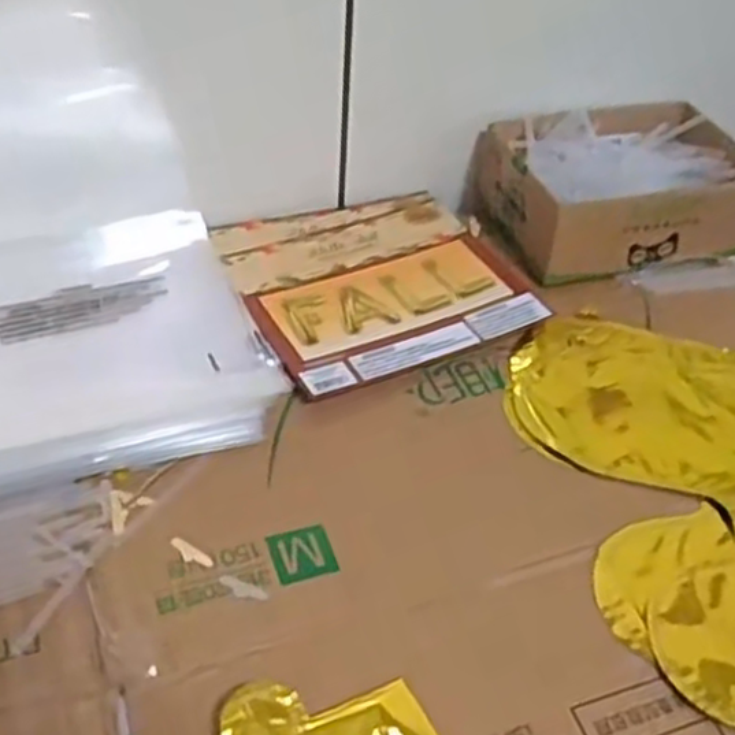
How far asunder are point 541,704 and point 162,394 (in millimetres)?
280

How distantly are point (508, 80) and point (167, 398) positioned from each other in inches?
26.75

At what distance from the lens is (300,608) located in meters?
0.48

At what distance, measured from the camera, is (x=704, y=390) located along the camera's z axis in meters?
0.62

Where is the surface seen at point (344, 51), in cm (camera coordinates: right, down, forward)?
(-1.7, -22.4, 65.7)

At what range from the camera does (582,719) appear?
44.7 cm

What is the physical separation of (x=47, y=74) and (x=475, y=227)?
345mm

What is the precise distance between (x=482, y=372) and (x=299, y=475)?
15.2 cm

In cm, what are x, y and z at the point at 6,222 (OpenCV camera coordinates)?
(-24.2, -9.7, 61.8)

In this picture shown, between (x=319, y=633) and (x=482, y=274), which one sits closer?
(x=319, y=633)

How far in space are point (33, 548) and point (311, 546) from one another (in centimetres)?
14.9

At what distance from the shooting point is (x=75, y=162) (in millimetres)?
612

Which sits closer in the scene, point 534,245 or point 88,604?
point 88,604

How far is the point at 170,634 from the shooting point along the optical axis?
0.46 meters

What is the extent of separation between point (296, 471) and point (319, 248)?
0.22 meters

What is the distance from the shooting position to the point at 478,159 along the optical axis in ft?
2.45

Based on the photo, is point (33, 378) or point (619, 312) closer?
point (33, 378)

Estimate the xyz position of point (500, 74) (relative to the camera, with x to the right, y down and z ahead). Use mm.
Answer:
(152, -336, 1066)

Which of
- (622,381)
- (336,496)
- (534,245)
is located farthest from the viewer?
(534,245)

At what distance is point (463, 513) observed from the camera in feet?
1.73

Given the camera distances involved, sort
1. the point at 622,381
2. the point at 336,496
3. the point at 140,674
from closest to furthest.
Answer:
the point at 140,674 → the point at 336,496 → the point at 622,381

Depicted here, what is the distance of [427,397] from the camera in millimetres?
596

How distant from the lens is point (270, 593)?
48.3 cm
